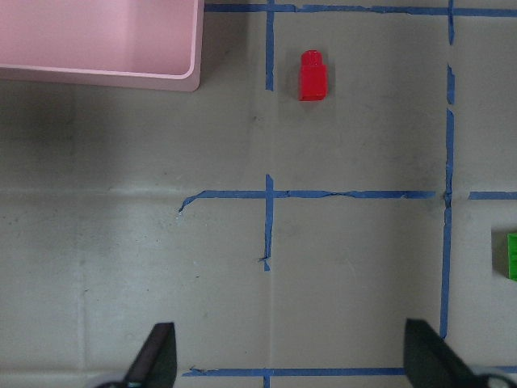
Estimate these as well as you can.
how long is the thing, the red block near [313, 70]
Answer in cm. Maybe 6.2 cm.
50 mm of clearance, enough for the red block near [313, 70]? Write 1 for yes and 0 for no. 1
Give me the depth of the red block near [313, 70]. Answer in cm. Looks like 45.8 cm.
